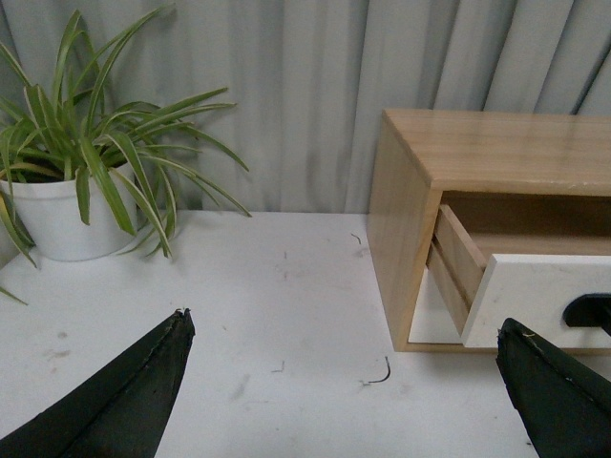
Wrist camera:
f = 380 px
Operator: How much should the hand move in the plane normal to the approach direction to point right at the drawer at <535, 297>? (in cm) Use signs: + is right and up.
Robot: (14.6, -9.4)
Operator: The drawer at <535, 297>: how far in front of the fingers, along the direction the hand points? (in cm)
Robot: 12.1
